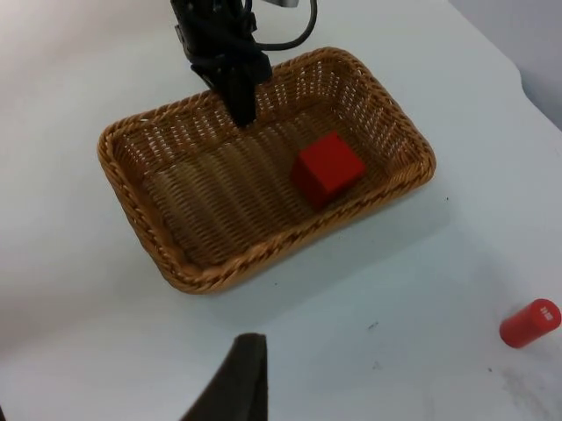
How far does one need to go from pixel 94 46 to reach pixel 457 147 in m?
0.442

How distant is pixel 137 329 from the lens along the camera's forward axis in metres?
0.480

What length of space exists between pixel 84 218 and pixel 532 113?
53.7 cm

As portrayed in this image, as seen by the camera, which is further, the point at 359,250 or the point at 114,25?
the point at 114,25

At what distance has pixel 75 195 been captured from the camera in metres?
0.539

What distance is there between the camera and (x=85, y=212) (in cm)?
53.1

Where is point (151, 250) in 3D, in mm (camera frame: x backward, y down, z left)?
(-454, 21, 109)

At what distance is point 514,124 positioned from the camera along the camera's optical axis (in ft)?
2.146

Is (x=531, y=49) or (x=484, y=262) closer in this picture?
(x=484, y=262)

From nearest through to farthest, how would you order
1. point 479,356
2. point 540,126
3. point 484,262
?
1. point 479,356
2. point 484,262
3. point 540,126

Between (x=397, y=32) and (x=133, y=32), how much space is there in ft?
1.105

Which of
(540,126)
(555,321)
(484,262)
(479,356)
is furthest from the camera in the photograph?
(540,126)

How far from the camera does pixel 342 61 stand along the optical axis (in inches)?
22.94

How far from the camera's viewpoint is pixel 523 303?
537 mm

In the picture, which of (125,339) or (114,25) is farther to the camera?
(114,25)

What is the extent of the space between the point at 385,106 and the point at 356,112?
44 mm

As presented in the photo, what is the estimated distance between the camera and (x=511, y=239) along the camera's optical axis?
572 mm

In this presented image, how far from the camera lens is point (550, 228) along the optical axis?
585mm

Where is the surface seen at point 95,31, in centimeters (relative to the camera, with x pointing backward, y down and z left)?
(-64.9, -23.4, 22.2)

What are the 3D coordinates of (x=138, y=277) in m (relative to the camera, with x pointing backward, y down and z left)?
(-0.504, 0.049, 0.133)

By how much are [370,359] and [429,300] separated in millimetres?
88

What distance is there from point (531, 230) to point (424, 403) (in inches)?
9.18

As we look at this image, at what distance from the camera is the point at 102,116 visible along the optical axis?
1.933 ft
